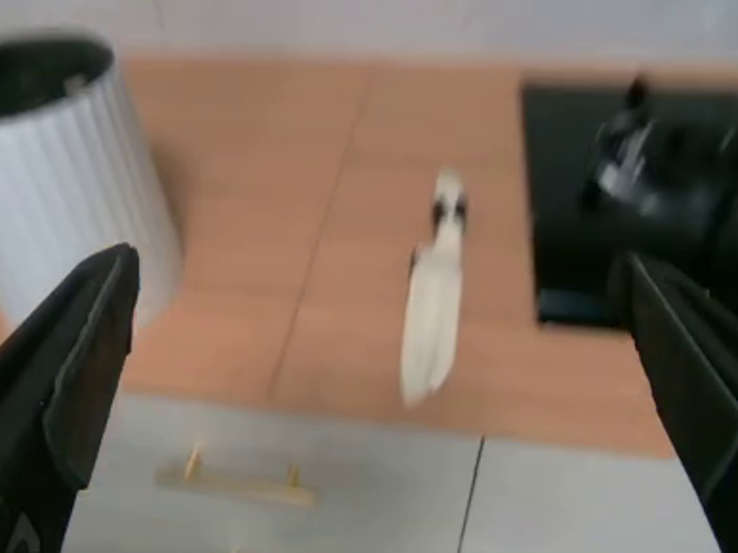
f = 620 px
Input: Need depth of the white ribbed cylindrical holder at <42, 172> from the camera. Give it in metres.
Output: about 0.379 metres
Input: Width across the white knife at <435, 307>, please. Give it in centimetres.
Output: about 4.2 centimetres
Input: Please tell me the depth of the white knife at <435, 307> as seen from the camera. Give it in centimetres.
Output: about 49.9 centimetres
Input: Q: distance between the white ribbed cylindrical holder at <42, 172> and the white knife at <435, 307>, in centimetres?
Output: about 30.1 centimetres
